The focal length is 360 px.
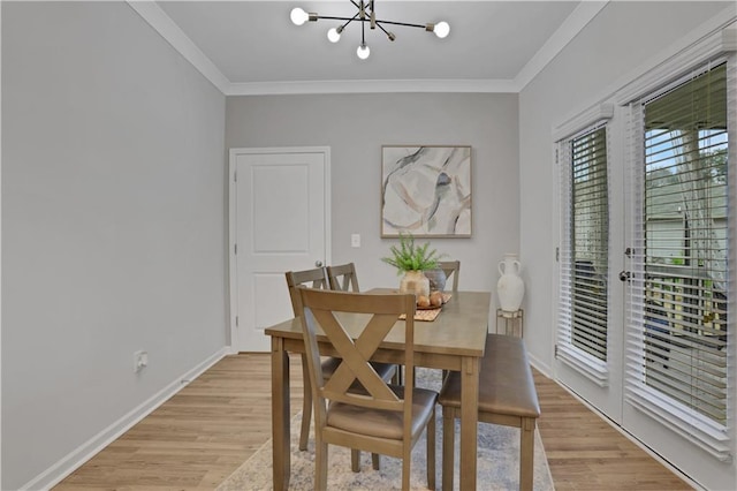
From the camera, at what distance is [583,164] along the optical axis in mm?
2547

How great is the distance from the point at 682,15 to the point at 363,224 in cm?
257

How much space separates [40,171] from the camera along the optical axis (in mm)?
1613

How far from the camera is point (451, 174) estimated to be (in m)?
3.49

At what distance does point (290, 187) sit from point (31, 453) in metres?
2.59

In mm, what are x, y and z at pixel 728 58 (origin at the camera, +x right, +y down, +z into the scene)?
(1454, -756, 1451)

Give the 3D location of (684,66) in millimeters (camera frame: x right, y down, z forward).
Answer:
(1422, -806, 1616)

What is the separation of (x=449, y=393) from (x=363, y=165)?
2.54m

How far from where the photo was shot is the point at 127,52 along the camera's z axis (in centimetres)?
220

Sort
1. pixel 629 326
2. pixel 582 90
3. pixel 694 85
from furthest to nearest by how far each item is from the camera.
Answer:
pixel 582 90, pixel 629 326, pixel 694 85

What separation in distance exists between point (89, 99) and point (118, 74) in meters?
0.32

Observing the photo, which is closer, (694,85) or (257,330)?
(694,85)

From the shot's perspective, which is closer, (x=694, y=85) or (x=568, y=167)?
(x=694, y=85)

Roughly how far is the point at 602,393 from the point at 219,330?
10.3 ft

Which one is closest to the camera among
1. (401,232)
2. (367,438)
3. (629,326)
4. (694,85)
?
(367,438)

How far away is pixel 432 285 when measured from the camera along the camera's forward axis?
2010 millimetres

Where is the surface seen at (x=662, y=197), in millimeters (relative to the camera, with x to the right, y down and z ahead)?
(1493, -242, 1822)

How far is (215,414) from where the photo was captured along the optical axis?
233 centimetres

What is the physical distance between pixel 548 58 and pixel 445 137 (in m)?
1.04

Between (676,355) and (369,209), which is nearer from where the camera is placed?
(676,355)

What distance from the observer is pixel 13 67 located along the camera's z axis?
4.90 feet

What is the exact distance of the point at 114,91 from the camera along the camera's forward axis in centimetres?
209

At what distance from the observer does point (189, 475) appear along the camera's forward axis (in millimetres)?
1714
